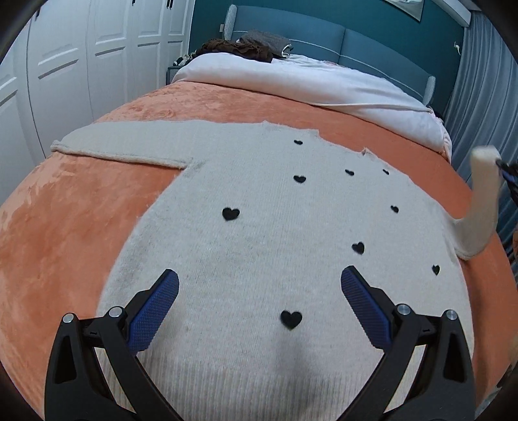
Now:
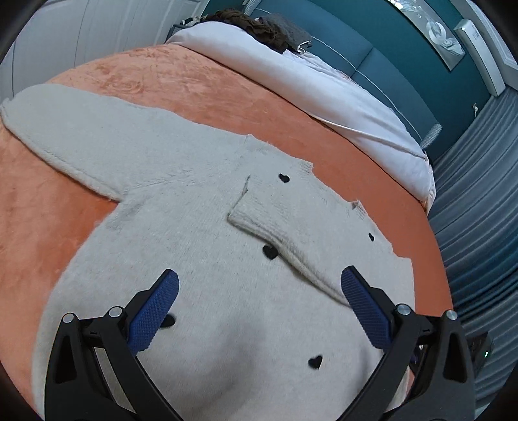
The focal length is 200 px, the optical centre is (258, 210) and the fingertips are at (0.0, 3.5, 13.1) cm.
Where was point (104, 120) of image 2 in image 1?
[157, 132]
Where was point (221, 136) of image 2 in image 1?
[244, 126]
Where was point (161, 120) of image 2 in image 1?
[199, 125]
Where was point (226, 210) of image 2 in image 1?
[259, 163]
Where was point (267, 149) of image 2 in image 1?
[280, 127]
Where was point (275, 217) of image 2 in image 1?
[296, 162]
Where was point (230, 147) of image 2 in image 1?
[252, 130]
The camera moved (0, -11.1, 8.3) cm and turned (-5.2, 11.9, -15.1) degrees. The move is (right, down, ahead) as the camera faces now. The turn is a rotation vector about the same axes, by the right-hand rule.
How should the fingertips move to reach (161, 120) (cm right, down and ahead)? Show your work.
Match in image 1: (199, 125)
Lens distortion: large, but it has little effect on this depth
With the camera's turn undone = (199, 125) rotated by (5.2, -11.9, 15.1) degrees = (177, 75)
Parallax in y = 75 - 120 = -45 px
Pixels from centre = 75 - 210 = -135 px
Depth = (focal length * move down - pixels from centre * move ahead) / parallax = (200 * (-11.1) - (-135) * 8.3) / (-45) = (-2220 - (-1120.5)) / (-45) = -1099.5 / (-45) = 24.4 cm
Right of the camera ~ -14.1 cm
Down from the camera ~ -13.1 cm
Offset = (right, down, depth) - fingertips = (-14.1, -13.1, 24.4) - (0.0, 3.5, 13.1) = (-14.1, -16.6, 11.3) cm
If I closed now, would that point be between the fingertips? no
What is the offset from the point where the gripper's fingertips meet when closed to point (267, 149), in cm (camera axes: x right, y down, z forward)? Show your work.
Match in image 1: (280, 127)
Lens distortion: too large to triangulate
Depth ~ 32.6 cm
Right of the camera ~ 1.6 cm
Down from the camera ~ -10.3 cm
Offset = (right, down, depth) - fingertips = (1.6, -10.3, 32.6) - (0.0, 3.5, 13.1) = (1.6, -13.8, 19.5) cm
If I closed now, would that point be between the fingertips? no
